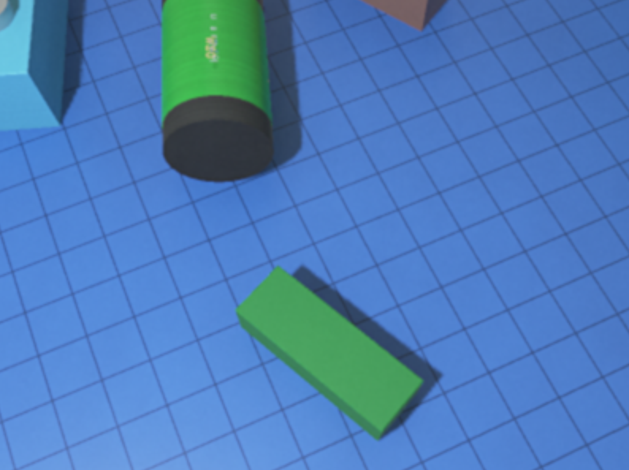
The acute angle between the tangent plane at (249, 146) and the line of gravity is 0°.
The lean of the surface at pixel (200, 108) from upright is 81°.
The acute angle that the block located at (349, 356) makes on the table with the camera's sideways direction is 41°.
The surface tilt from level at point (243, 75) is 36°.
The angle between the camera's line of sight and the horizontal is 63°.
